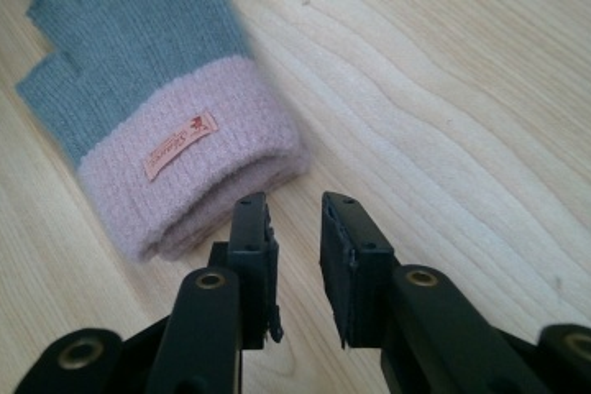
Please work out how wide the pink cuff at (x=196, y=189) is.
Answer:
About 79 mm
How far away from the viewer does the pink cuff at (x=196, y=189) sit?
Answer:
About 123 mm
